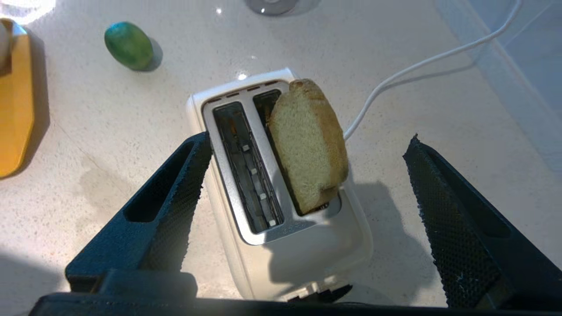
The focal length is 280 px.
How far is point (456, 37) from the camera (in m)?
0.538
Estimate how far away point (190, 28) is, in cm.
51.6
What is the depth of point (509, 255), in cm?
7.3
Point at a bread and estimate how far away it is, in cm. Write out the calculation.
Location: (307, 145)
Endpoints: (288, 89), (330, 200)
Apparent size = √((330 - 288)² + (200 - 89)²) = 119 px
True size ≈ 9.5 cm
Depth = focal length × true size / apparent size = 280 × 9.5 / 119 = 22.4 cm
